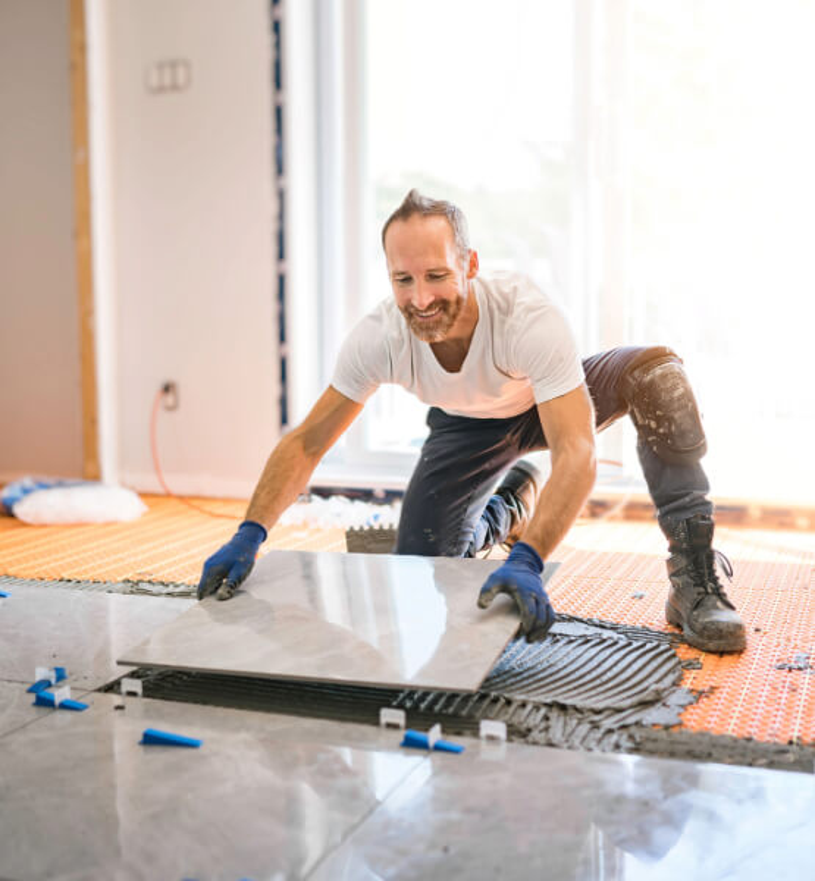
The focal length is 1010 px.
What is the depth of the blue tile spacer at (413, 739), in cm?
149.0
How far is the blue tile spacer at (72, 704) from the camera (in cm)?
167.8
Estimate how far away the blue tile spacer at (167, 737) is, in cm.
151.3
